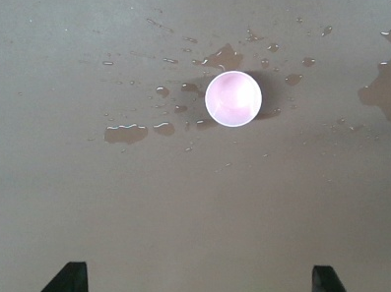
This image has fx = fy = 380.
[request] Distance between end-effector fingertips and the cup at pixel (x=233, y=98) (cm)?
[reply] Approximately 41.3 cm.
